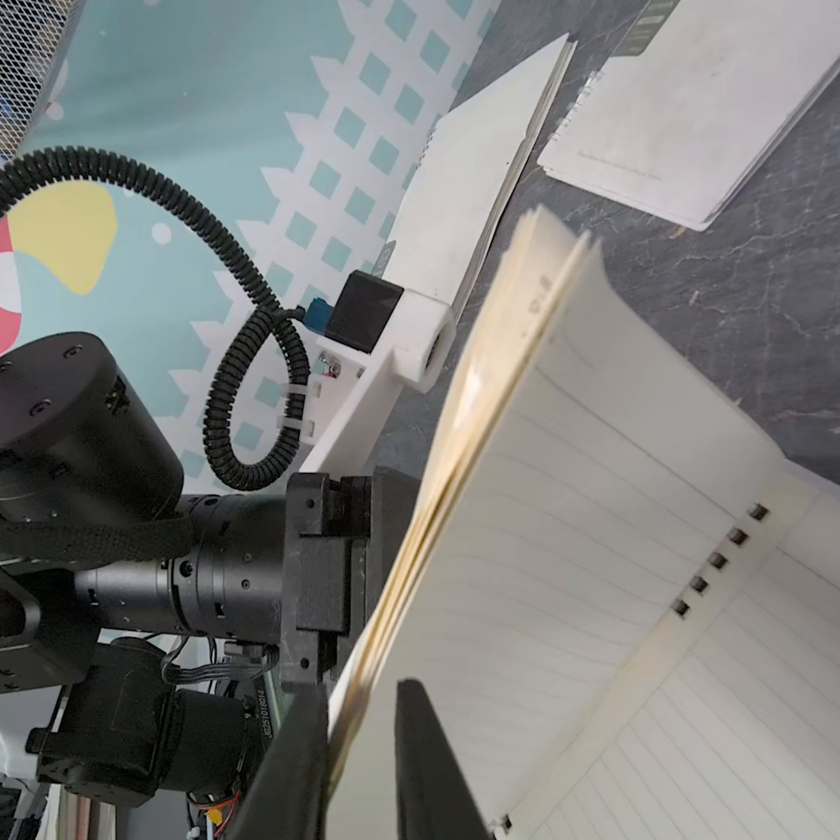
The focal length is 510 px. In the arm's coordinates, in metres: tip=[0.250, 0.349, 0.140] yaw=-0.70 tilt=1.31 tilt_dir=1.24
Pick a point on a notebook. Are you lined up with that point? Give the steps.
Notebook: at (676, 120)
Going straight down, the gripper lands at: (700, 783)
Gap right in the picture ≈ 0.090 m (measured parallel to the ground, though from here the point appears left of the landing spot)
Gap up in the picture ≈ 0.247 m
Picture right, in the arm's axes = (cos(yaw), sin(yaw)) = (cos(-0.70), sin(-0.70)) = (0.765, -0.644)
Picture up, in the arm's axes = (-sin(yaw), cos(yaw)) = (0.644, 0.765)
Move = gap right * picture right + gap up * picture up = 0.090 * (0.765, -0.644) + 0.247 * (0.644, 0.765) = (0.228, 0.131) m
Goal = tip + move = (0.250, 0.349) + (0.228, 0.131) = (0.478, 0.480) m
Length of the move = sqrt(0.228^2 + 0.131^2) = 0.263 m
Lined up (within 0.02 m)? 0.263 >= 0.02, so no
